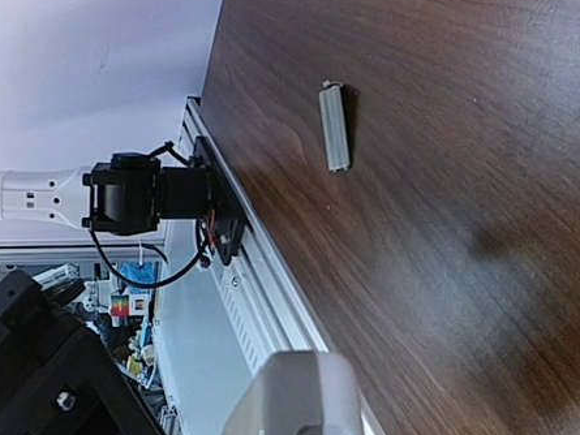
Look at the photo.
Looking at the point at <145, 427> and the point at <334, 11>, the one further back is the point at <334, 11>.
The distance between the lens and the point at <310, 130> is 0.333 meters.
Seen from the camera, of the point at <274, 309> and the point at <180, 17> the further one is the point at <180, 17>.
